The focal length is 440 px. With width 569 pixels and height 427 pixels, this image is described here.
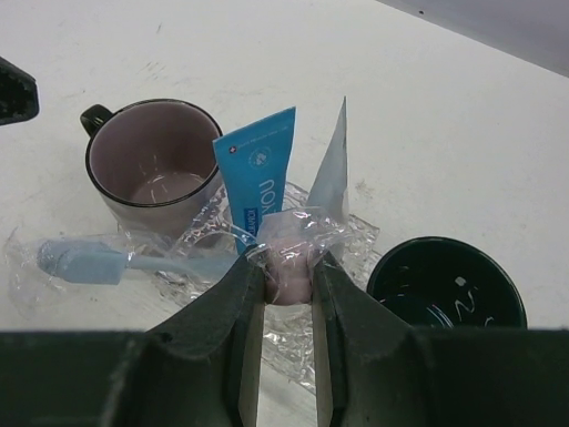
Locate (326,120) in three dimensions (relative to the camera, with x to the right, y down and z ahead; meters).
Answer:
(0.041, -0.091, 0.422)

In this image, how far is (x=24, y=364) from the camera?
0.032 meters

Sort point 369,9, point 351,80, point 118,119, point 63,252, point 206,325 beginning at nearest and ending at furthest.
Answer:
1. point 206,325
2. point 63,252
3. point 118,119
4. point 351,80
5. point 369,9

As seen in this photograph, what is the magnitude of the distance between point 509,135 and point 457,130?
0.171 feet

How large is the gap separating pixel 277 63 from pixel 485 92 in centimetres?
22.1

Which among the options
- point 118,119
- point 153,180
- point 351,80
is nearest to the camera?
point 118,119

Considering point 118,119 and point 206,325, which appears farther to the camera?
point 118,119

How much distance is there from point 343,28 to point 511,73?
193 mm

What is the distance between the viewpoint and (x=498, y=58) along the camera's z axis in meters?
0.475

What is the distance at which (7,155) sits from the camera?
39.0cm

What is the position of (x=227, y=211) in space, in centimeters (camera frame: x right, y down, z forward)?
(-3.5, -0.1, 27.1)

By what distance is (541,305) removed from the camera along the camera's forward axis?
0.333 m

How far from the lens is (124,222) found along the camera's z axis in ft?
0.943

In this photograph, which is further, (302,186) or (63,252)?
(302,186)

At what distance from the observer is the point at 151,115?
0.312 m

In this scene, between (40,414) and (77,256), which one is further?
(77,256)

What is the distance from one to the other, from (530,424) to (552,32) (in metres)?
0.577

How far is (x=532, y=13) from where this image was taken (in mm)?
475

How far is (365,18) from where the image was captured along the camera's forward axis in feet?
1.654

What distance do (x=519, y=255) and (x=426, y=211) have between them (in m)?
0.083

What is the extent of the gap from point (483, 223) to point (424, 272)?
12.1 cm

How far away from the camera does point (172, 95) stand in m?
0.432

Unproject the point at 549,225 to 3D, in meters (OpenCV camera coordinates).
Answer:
(0.229, 0.011, 0.369)
